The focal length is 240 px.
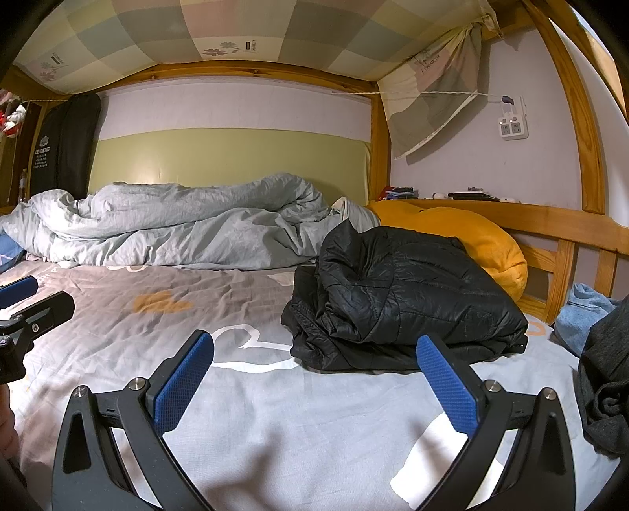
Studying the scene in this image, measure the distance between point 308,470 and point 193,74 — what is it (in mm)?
1393

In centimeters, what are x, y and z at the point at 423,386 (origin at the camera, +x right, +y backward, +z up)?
(10.9, -19.9, -12.3)

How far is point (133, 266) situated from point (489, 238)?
35.07 inches

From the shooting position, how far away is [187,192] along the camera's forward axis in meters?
0.706

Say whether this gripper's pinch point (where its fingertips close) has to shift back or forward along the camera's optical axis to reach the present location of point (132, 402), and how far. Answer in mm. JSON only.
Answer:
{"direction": "back", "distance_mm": 76}

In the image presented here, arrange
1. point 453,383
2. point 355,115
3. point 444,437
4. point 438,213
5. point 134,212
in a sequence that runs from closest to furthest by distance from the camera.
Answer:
point 453,383
point 444,437
point 438,213
point 134,212
point 355,115

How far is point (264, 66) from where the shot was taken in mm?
865

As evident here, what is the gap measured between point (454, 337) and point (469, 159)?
2.490 ft

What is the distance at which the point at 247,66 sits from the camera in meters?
0.849

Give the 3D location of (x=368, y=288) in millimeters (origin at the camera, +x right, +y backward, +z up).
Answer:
(53, -228, -25)

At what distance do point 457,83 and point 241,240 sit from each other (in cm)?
89.7

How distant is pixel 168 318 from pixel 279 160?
3.034 feet

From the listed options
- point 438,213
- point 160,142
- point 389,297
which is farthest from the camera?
point 160,142

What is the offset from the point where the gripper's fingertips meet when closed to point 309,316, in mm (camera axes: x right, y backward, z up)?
(-5, -117, -19)

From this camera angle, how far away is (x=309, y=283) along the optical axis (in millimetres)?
287

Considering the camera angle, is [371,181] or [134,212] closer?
[134,212]

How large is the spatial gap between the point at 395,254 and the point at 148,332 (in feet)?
1.190

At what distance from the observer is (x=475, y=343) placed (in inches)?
8.80

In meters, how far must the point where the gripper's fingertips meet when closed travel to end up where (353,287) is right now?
0.104

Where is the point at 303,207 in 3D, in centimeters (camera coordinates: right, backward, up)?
(-4.0, -97.8, 22.6)

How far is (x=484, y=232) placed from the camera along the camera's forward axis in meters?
0.385

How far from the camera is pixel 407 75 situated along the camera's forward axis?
76.9cm

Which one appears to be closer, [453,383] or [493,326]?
[453,383]

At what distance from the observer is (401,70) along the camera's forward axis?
2.601 ft

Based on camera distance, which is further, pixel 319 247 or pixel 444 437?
pixel 319 247

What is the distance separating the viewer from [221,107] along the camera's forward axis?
3.029 feet

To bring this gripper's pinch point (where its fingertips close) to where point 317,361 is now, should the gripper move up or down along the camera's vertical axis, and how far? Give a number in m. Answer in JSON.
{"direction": "down", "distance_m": 0.064}
